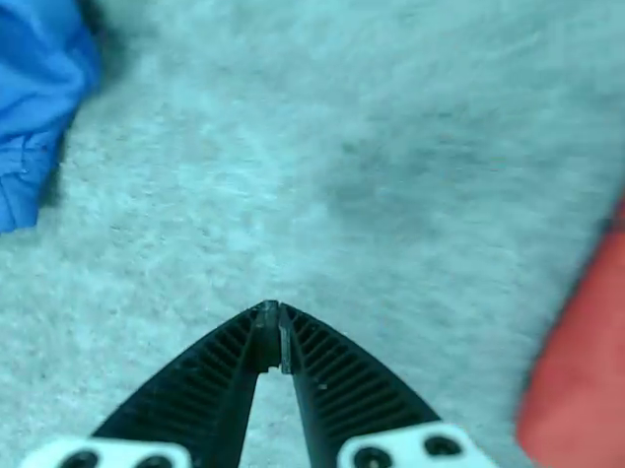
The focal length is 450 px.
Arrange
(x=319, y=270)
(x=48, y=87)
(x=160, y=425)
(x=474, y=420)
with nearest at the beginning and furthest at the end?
(x=160, y=425), (x=48, y=87), (x=319, y=270), (x=474, y=420)

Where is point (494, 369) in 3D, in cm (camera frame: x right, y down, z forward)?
(7.5, 5.6, 18.9)

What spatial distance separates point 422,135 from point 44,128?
11.0 cm

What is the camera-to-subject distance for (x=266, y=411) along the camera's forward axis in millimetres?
198

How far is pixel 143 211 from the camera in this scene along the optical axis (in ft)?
0.48

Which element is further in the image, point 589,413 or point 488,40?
point 589,413

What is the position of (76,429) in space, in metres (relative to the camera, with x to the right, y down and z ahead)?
(-0.105, 0.087, 0.199)

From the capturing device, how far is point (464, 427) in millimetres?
209

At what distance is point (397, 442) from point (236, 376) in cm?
3.6

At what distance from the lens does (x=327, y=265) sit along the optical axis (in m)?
0.16

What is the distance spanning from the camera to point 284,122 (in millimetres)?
133

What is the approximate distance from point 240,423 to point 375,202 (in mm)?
81

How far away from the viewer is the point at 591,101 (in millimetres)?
135

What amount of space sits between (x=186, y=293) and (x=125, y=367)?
4.7 cm

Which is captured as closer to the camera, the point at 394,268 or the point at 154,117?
the point at 154,117

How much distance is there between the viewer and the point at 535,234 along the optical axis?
0.16 metres

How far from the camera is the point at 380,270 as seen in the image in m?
0.16
